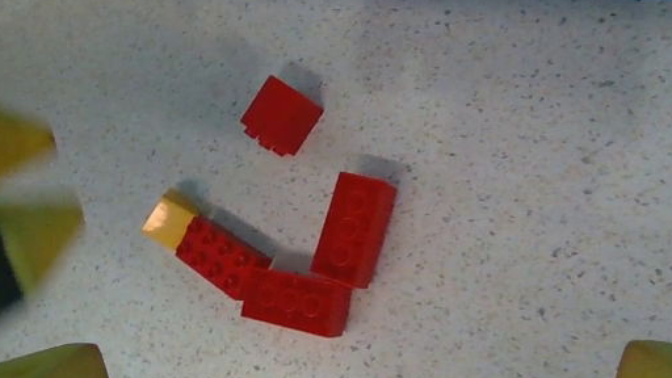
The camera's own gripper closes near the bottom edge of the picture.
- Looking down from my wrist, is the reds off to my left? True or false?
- True
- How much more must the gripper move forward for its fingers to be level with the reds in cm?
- Approximately 17.4 cm.
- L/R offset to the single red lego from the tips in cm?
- 4.7 cm left, roughly.
